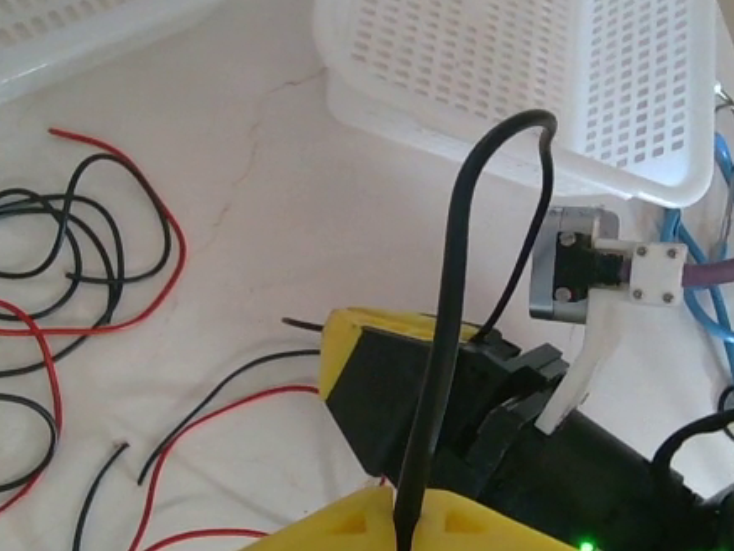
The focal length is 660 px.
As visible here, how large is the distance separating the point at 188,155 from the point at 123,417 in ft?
0.50

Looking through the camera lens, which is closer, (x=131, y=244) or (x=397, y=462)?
(x=397, y=462)

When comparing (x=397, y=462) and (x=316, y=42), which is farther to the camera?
(x=316, y=42)

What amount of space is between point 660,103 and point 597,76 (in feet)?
0.23

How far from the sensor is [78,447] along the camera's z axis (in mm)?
338

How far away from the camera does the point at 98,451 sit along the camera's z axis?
0.34m

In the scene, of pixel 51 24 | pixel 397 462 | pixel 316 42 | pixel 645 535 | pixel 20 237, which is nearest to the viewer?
pixel 645 535

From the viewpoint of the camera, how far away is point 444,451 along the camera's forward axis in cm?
21.8

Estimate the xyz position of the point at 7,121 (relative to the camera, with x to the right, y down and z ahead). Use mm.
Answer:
(-191, -82, 358)

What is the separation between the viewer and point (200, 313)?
37.5cm

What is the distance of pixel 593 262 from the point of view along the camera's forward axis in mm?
213

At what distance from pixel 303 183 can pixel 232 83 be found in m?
0.07

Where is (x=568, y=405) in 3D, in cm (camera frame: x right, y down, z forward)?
(6.7, 4.3, 21.5)

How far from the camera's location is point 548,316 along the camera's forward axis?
0.22 m

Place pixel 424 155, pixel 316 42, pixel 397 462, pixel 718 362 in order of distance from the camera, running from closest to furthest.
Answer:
1. pixel 397 462
2. pixel 316 42
3. pixel 424 155
4. pixel 718 362

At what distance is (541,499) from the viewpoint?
21.0 centimetres

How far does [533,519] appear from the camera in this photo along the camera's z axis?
0.693 feet

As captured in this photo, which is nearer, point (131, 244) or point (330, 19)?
point (330, 19)

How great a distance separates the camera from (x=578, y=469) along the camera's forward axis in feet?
0.69

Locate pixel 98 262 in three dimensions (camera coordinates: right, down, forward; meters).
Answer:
(-0.144, -0.007, 0.360)

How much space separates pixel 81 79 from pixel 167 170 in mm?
68

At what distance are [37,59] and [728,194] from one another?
0.53 meters
